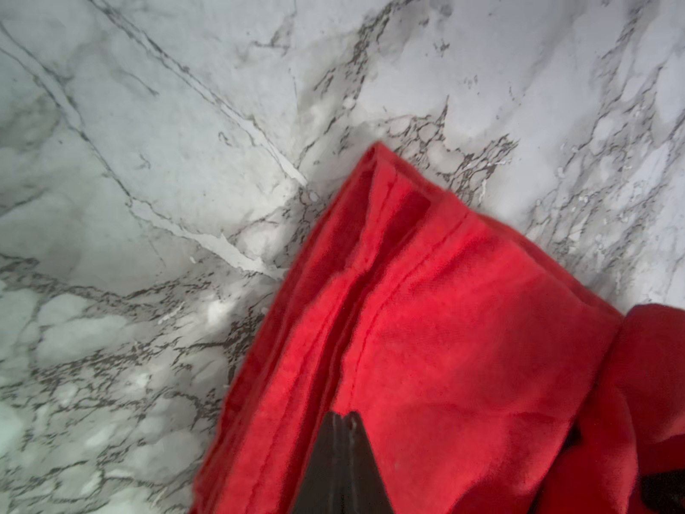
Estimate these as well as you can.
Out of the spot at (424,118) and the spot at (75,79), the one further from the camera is the spot at (424,118).
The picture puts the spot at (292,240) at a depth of 14.6 cm.
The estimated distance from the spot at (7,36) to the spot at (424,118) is 17.6 cm.
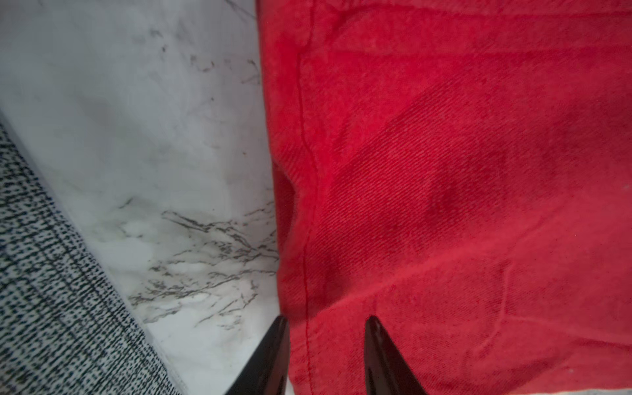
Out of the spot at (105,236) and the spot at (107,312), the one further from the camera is the spot at (107,312).
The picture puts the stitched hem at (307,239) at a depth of 10.3 cm.
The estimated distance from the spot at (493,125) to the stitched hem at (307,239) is 8.7 cm.
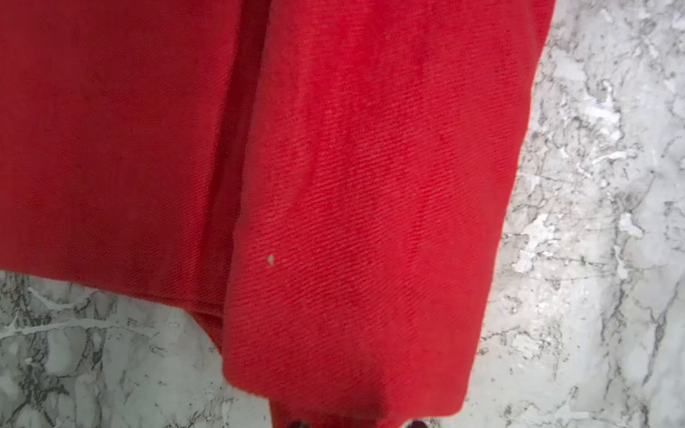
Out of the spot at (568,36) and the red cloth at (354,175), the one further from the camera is the spot at (568,36).
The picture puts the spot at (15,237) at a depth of 18.0 cm.
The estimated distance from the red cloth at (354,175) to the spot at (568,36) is 11.0 cm.
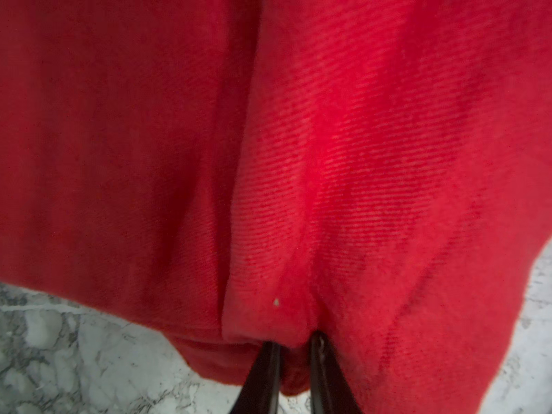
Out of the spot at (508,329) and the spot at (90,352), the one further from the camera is the spot at (90,352).
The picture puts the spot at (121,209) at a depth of 9.6 cm.
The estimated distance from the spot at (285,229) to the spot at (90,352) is 15.5 cm.
